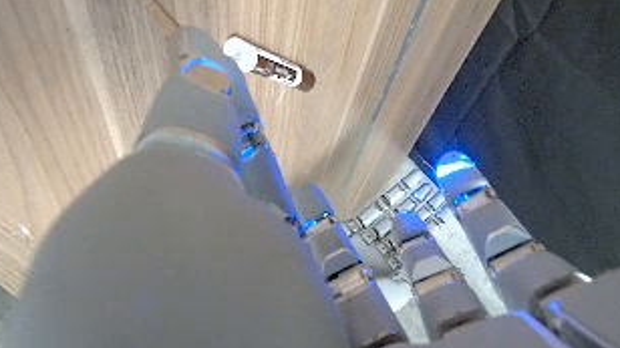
So how far is the marker located at 260,63 from the point at 5,252? Roughly is fine. approximately 21 cm
Can you tell if the marker located at 260,63 is more than 50 cm away from the camera? (Y/N) N
How far apart are the point at 321,7 and the point at 516,75 in real space, point to point? Roughly is fine. approximately 52 cm
Tell me how far into the scene the point at 87,131 sits, measured from the camera. Roughly is fine. approximately 27 cm
